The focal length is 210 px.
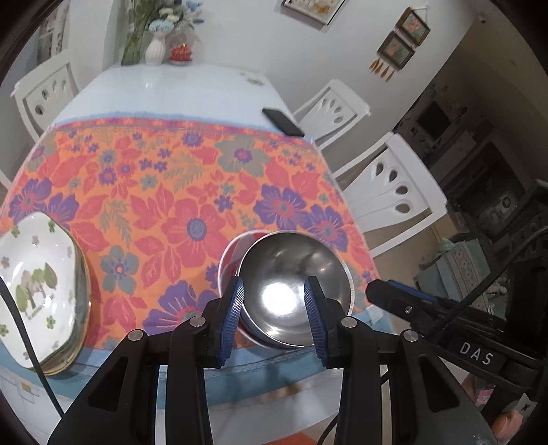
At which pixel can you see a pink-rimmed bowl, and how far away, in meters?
(228, 257), 0.205 meters

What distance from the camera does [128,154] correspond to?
30.7cm

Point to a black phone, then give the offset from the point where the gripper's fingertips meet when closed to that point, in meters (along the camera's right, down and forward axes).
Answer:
[282,121], offset (0.032, -0.362, 0.452)

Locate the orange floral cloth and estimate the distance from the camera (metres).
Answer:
(192, 191), 0.323 metres

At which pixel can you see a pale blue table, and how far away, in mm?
(171, 92), 488 mm

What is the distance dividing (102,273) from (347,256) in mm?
398

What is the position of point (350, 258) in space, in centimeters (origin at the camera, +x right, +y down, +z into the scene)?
(14.8, 5.7, 37.7)

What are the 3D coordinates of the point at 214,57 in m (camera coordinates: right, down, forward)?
(-0.273, -0.818, 0.731)

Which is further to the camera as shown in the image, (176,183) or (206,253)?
(176,183)

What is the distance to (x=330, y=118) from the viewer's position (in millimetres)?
815

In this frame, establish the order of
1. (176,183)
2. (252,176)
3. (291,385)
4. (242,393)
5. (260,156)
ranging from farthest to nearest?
1. (260,156)
2. (252,176)
3. (176,183)
4. (291,385)
5. (242,393)

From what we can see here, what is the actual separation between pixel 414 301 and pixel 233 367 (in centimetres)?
21.0

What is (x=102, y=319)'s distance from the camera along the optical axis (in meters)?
0.170

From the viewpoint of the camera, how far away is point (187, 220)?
0.292 m

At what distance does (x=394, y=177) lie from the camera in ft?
2.092

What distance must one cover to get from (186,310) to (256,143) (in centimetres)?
38.3

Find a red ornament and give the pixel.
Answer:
(180,53)

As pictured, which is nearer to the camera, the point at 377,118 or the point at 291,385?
the point at 291,385

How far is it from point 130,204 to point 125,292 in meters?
0.134

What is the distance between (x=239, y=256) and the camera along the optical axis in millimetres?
214

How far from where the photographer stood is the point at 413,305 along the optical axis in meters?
0.101

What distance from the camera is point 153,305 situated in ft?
0.688
